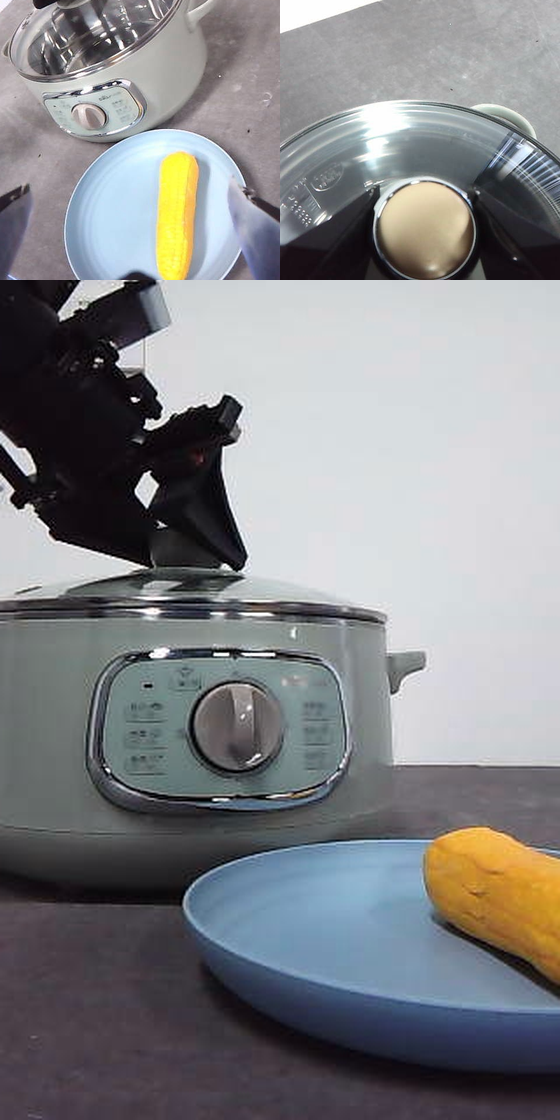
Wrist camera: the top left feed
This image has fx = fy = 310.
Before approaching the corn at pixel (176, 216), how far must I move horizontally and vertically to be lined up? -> 4.3 cm to the right, then 10.9 cm down.
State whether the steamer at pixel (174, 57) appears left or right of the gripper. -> Right.
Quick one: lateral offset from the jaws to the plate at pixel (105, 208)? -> 3.1 cm to the left.
